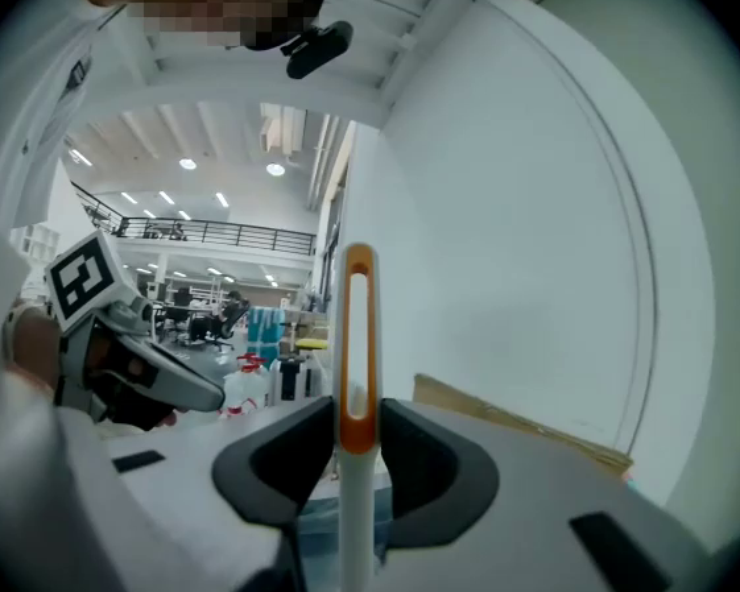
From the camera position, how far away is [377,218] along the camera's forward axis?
1.32 m

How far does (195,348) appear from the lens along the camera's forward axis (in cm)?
281.3

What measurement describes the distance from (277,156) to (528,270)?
6.44 metres

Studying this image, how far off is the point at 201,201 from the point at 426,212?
723.8cm

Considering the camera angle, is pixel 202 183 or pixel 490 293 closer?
pixel 490 293

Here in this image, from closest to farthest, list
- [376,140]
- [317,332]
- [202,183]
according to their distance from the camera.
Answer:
[376,140]
[317,332]
[202,183]

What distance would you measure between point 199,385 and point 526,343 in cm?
52.2

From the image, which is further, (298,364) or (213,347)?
(213,347)

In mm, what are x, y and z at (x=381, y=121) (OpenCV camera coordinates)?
(105, -1380, 1288)

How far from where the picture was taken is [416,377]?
0.66 m

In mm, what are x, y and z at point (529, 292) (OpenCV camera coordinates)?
(342, -11, 362)

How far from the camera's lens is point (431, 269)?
0.70 m

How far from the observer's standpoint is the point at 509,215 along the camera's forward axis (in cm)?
42.2

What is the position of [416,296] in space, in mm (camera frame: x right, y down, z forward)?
(182, -1, 772)

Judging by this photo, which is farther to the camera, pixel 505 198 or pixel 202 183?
pixel 202 183

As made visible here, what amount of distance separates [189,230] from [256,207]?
7.678 ft

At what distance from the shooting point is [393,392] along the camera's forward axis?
796 mm

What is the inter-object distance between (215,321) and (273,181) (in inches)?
187.03

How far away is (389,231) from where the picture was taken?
109.5cm

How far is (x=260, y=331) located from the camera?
2.17m

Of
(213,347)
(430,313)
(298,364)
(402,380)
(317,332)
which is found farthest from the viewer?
(213,347)

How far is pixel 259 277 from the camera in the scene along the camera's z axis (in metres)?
6.00

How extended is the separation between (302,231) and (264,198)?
165.2 centimetres
